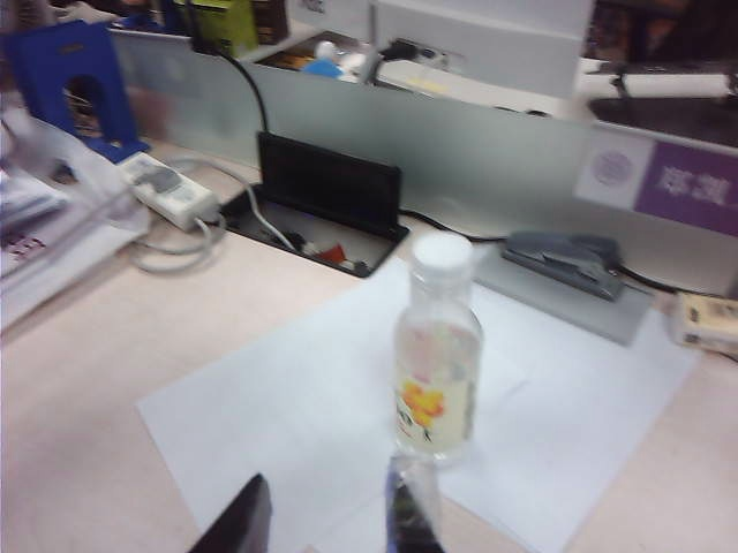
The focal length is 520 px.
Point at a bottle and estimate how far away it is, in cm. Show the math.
Position in the image: (439, 331)
Endpoints: (395, 345), (481, 347)
Size in the image = sqrt((481 - 395)**2 + (347 - 345)**2) = 86 px
True size ~ 5.8 cm
Depth = focal length * true size / size in the image = 520 * 5.8 / 86 = 35.1 cm
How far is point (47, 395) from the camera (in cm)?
49.6
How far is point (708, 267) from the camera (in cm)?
53.8
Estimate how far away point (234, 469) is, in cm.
43.1
